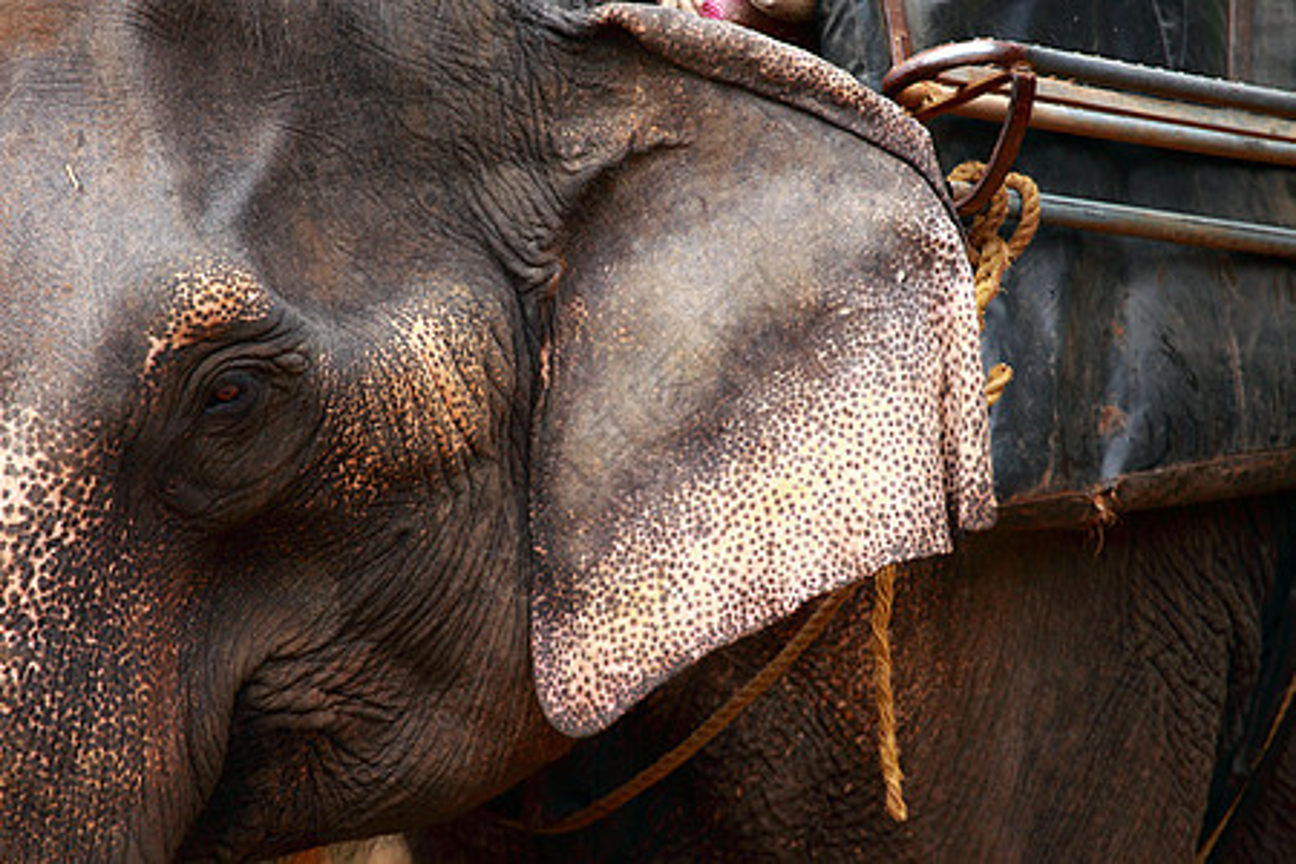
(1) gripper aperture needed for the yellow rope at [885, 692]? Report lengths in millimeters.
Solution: It measures about 22 millimeters.
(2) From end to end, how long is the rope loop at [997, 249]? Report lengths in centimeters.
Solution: Best guess, 27 centimeters.
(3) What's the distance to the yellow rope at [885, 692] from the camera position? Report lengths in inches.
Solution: Close to 118 inches.
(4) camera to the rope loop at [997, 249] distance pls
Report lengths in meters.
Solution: Estimated at 3.00 meters.
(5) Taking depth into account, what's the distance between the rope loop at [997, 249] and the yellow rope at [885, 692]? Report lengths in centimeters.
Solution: roughly 51 centimeters
